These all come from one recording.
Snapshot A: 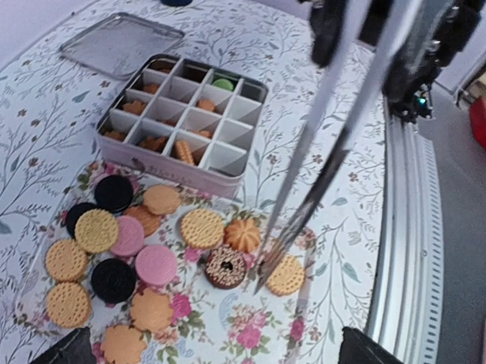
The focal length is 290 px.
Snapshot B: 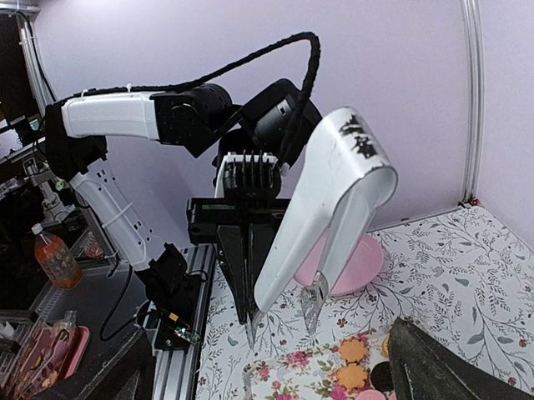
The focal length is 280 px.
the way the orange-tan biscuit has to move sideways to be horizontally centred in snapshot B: left.
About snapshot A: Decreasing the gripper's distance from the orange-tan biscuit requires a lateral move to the left.
